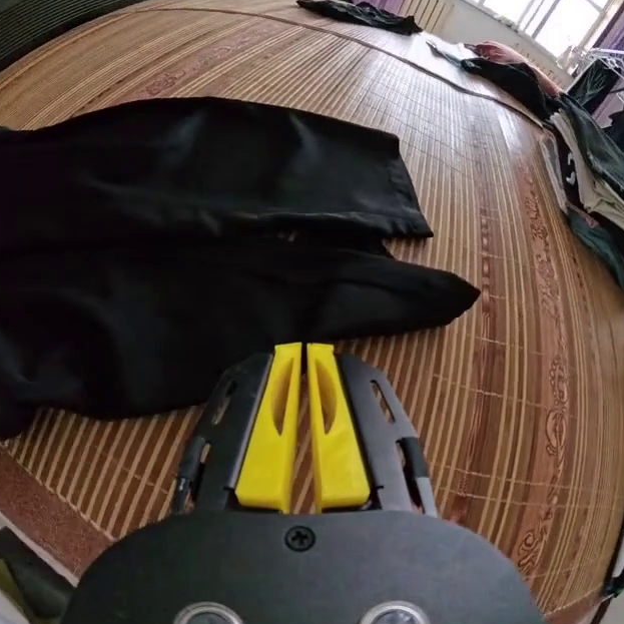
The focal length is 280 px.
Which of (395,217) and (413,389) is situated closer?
(413,389)

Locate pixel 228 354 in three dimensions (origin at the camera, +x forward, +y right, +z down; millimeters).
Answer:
(180, -55, 28)

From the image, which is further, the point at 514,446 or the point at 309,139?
the point at 309,139

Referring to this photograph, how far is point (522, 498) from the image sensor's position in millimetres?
165

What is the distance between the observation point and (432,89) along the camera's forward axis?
1.518ft

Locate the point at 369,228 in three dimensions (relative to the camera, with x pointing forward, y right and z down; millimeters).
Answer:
(244, 51, -75)

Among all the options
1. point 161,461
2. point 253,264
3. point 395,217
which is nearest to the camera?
point 161,461

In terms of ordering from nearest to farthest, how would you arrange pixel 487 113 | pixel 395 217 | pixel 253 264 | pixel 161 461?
pixel 161 461 < pixel 253 264 < pixel 395 217 < pixel 487 113

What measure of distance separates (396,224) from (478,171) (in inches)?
9.35

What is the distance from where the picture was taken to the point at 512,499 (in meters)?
0.165

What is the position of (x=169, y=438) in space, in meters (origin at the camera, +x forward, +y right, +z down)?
(0.165, -0.096, 0.085)

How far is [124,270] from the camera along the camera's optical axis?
0.185m

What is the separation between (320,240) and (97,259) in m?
0.185

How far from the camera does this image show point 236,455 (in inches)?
2.63

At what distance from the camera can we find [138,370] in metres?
0.163

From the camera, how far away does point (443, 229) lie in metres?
0.290

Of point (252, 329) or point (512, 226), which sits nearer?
point (252, 329)

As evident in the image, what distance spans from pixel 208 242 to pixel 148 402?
0.126 metres

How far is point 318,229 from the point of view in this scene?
233 millimetres

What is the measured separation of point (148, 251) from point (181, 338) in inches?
3.13

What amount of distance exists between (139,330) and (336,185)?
21.5cm

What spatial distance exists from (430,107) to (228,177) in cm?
43.5

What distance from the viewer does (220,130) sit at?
25.6 cm
